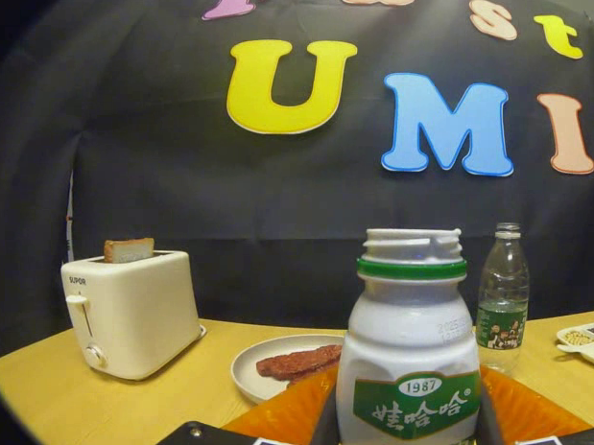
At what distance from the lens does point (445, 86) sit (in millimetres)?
666

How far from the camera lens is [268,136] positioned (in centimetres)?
67.7

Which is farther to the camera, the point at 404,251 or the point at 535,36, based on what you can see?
the point at 535,36

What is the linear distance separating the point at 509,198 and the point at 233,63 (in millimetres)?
799

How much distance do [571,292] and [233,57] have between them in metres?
1.178

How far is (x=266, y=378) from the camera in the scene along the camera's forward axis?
0.295m

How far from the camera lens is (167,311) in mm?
384

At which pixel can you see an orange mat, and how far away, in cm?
(289, 414), 9.3 cm

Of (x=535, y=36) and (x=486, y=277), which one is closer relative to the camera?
(x=486, y=277)

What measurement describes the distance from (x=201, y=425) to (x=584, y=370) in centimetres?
41.7

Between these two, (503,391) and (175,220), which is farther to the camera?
(175,220)

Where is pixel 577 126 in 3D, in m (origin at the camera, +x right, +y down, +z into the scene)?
(0.791, -0.372, 0.624)

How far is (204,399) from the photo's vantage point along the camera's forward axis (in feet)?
0.893

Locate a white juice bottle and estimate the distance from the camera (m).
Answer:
[409,386], 0.079 m

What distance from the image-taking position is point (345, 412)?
93mm

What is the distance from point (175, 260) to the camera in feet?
1.408

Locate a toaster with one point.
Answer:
(130, 314)

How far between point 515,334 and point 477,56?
84.6 cm

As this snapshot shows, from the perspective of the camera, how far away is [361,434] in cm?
8.6

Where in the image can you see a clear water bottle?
[503, 299]

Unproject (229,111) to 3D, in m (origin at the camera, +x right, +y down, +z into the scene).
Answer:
(-0.175, -0.286, 0.684)
